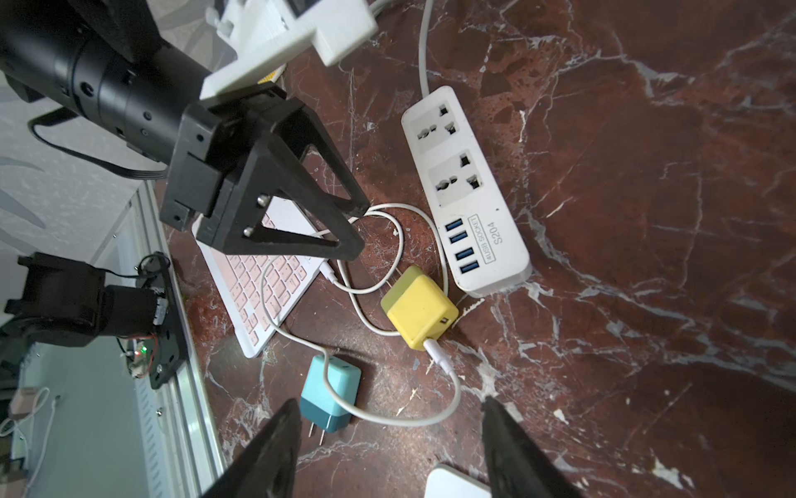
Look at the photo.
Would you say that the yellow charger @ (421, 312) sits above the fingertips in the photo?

Yes

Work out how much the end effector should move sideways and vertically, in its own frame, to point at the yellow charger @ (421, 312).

Right by 21 mm; down by 36 mm

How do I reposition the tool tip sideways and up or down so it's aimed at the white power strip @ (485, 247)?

Right by 63 mm; up by 7 mm

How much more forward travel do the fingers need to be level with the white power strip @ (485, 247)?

105 mm

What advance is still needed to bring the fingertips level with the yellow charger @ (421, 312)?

96 mm

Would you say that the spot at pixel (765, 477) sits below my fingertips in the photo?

Yes

